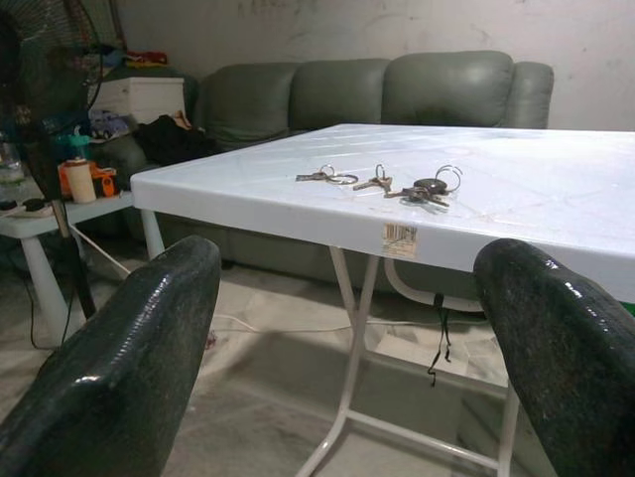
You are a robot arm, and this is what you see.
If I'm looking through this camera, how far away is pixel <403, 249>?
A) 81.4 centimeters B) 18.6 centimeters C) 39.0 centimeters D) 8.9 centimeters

C

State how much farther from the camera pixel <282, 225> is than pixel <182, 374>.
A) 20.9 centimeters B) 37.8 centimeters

B

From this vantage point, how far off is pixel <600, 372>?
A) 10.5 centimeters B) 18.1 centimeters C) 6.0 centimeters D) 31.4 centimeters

C

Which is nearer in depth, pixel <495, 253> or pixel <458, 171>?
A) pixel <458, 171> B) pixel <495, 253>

B

